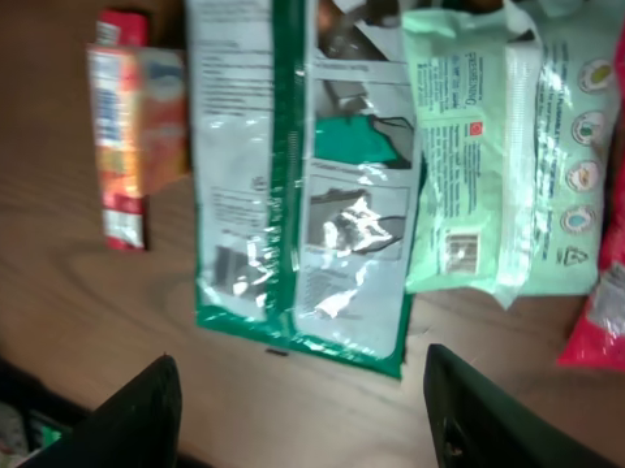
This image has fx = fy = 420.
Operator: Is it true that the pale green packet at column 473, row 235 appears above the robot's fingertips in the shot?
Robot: yes
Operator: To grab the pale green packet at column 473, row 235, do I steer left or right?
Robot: right
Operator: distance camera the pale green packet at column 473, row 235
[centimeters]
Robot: 18.8
